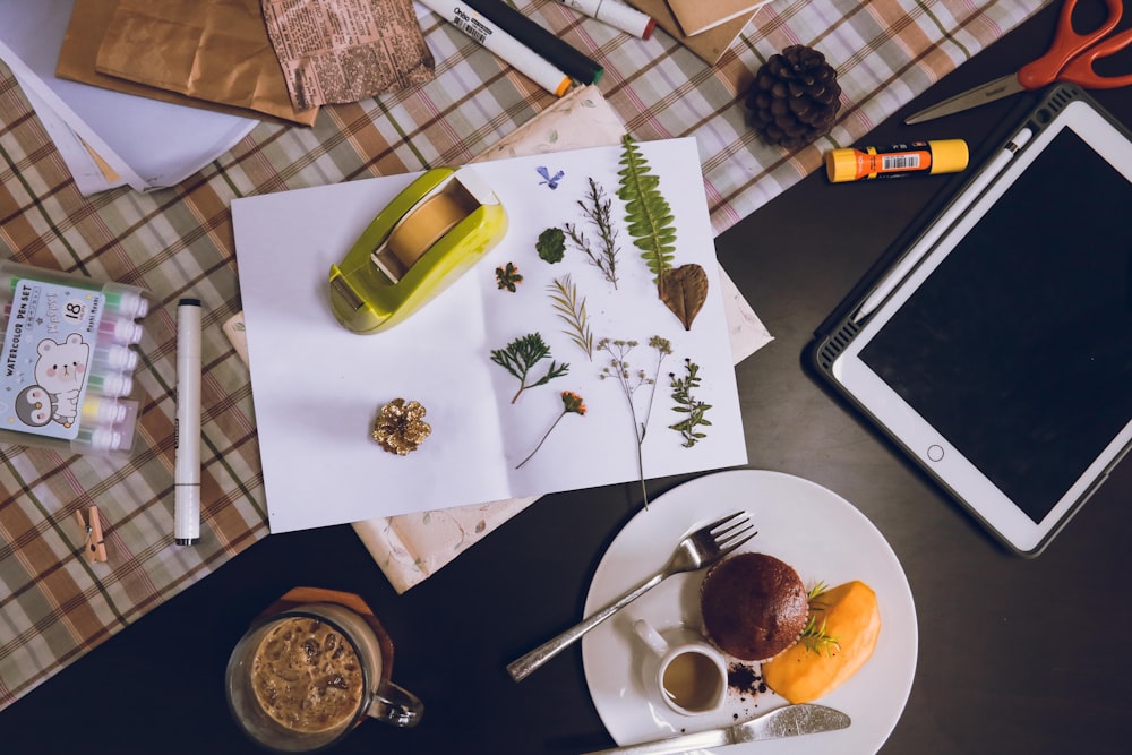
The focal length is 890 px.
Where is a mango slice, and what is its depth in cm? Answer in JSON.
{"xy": [832, 660], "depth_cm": 58.2}
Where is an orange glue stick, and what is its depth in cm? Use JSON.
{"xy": [897, 161], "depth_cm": 60.4}
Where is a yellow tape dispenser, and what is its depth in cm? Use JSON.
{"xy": [416, 249], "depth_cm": 55.8}
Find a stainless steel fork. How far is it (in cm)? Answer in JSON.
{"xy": [677, 564], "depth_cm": 59.3}
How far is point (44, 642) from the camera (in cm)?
57.3
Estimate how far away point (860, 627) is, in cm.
58.8
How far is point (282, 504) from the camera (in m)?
0.58
